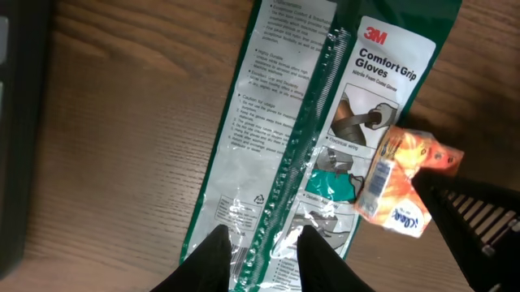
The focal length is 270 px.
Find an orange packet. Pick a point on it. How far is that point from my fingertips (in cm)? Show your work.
Where the fingertips would meet: pixel (259, 239), depth: about 9.5 cm
Orange packet: pixel (391, 207), depth: about 19.0 cm
Ahead = object depth - fingertip depth = 19.0 - 9.5 = 9.5 cm
Right of the fingertips: about 9.5 cm
Down from the fingertips: about 1.0 cm
Straight-line distance = sqrt(ahead^2 + right^2 + down^2) = sqrt(9.5^2 + 9.5^2 + 1.0^2) = 13.5 cm
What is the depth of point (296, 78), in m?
0.188
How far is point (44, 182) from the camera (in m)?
0.216
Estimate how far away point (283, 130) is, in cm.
19.8
